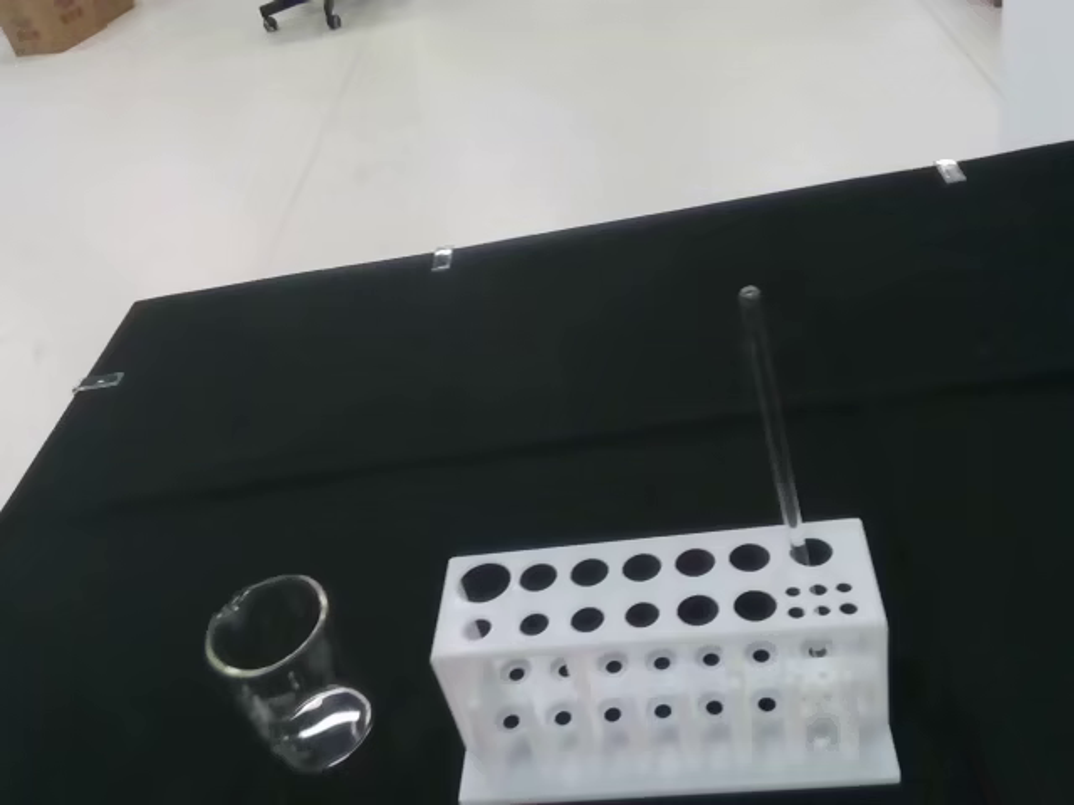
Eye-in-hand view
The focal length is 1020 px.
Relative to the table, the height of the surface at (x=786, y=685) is 25 millimeters.
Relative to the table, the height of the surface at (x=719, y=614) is 89 millimeters.
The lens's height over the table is 498 millimeters.
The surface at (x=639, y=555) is 86 millimeters above the table.
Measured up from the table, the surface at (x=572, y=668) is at 69 millimeters.
